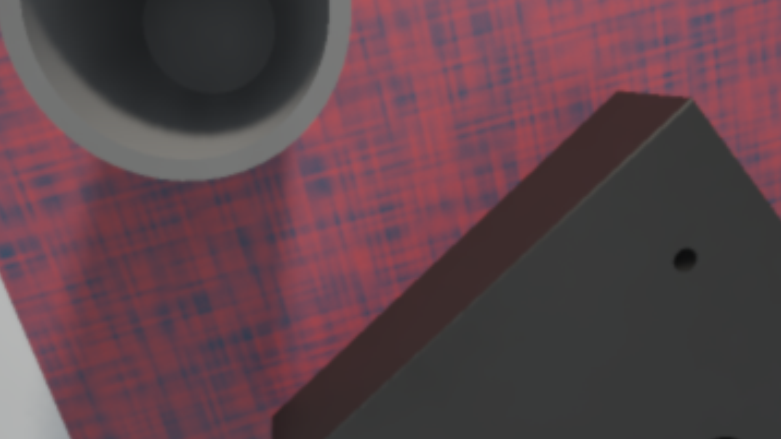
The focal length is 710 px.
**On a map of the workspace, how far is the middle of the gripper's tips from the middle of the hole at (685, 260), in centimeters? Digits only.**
7.7

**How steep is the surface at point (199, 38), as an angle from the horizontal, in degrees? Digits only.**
0

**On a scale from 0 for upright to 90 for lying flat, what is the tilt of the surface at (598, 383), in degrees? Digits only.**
90

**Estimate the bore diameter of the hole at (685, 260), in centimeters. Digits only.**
0.6

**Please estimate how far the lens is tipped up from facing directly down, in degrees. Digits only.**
16

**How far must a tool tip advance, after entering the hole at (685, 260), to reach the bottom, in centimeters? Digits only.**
0.7

